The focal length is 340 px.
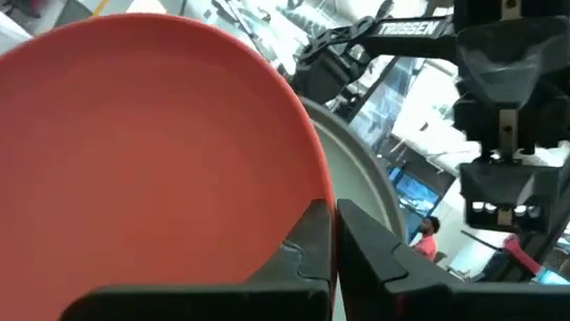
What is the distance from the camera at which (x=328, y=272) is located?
6.2cm

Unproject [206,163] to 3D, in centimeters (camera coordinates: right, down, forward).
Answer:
(-3.5, 0.1, 15.6)

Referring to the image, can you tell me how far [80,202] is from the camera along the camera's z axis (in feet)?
0.54

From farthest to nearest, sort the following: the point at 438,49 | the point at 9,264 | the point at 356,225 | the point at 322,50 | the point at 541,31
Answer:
the point at 322,50, the point at 438,49, the point at 541,31, the point at 9,264, the point at 356,225

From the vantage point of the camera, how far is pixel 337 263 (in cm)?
9.0

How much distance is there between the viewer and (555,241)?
400mm

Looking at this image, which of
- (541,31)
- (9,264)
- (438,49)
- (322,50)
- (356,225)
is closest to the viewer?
(356,225)

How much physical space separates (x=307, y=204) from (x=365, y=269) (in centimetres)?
6.2

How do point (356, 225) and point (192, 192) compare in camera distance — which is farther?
point (192, 192)

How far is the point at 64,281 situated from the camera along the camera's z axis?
6.11 inches

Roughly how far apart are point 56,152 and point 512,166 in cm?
26.6

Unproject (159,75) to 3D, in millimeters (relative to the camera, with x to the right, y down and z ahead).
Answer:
(-57, -39, 157)

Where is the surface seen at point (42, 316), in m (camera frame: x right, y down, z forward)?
(-0.102, 0.066, 0.149)

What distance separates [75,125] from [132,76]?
3.6 cm

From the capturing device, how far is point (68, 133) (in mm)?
163

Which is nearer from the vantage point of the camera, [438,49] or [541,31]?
[541,31]

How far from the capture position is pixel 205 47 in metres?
0.15

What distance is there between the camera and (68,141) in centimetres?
16.3

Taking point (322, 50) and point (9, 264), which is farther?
point (322, 50)

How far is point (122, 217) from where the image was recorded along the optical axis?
0.16m

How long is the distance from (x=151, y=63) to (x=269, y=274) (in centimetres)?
12.8

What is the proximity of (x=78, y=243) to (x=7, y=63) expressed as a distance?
0.271 ft

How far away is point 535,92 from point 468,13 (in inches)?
2.86
